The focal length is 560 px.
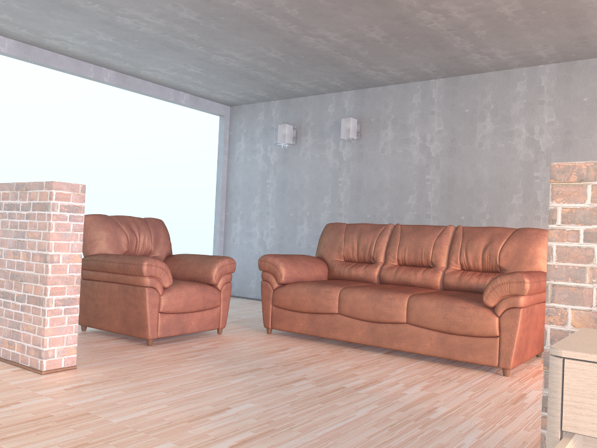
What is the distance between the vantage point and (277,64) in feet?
17.9

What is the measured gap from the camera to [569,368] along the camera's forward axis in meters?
1.12

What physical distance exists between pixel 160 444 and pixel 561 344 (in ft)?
5.13

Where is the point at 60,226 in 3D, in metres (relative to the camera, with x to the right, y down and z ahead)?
(-1.32, 0.01, 3.15)

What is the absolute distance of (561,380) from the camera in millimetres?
1125

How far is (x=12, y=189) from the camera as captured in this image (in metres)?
3.37

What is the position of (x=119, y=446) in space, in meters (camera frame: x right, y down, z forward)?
(-0.67, 0.83, 2.12)

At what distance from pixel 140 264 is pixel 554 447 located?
3.19 meters

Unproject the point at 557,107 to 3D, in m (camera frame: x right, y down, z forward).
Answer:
(2.32, -1.04, 5.00)

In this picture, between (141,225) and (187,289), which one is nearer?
(187,289)

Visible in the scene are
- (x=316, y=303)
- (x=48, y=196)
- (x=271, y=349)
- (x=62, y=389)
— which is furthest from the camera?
(x=316, y=303)

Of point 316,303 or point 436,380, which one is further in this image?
point 316,303

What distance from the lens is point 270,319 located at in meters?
4.61

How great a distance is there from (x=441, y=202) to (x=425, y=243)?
3.77ft

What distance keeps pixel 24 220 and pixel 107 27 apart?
2.14 metres

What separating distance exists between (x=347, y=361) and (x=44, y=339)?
185cm

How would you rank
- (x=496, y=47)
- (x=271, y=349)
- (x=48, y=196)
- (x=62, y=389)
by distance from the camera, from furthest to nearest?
(x=496, y=47), (x=271, y=349), (x=48, y=196), (x=62, y=389)

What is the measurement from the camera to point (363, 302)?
160 inches

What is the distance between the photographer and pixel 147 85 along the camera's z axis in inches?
249

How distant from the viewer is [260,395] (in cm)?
286

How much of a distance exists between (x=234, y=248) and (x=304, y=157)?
153 centimetres

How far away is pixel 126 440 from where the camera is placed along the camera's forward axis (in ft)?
7.15
